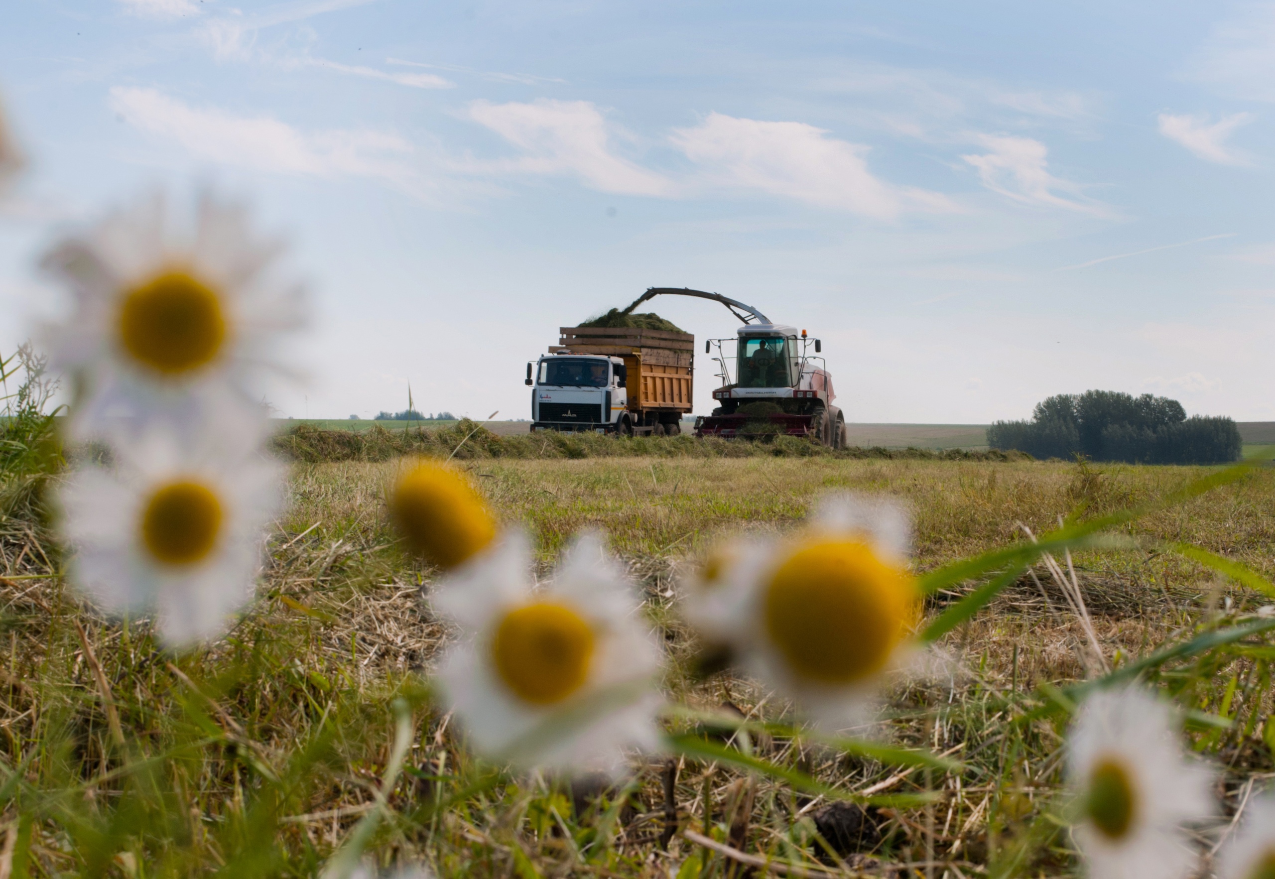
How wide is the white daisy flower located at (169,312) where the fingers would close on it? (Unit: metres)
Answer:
0.037
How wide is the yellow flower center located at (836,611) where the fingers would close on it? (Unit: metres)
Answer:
0.018
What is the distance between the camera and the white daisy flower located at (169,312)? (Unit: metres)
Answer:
0.148
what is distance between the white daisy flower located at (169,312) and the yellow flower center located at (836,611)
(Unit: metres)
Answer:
0.100
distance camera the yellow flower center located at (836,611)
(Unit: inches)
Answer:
5.1
